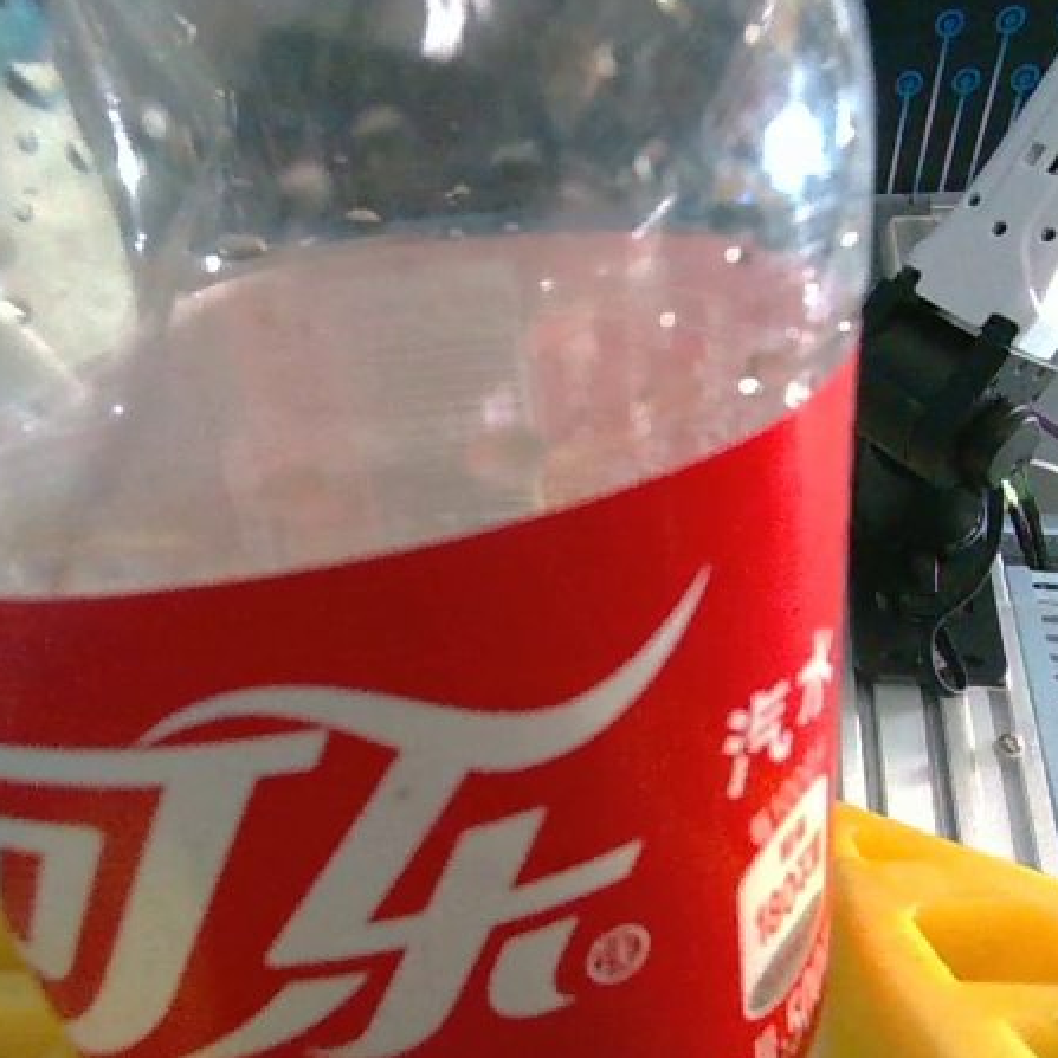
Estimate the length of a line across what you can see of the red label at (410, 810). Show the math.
True size ≈ 5.1 cm
Edges: (6, 901), (833, 717)
Size in pixels = √((833 − 6)² + (901 − 717)²) = 847 px
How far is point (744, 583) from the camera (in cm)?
5.0
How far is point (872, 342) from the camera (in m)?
0.405
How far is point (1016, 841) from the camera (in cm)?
40.2
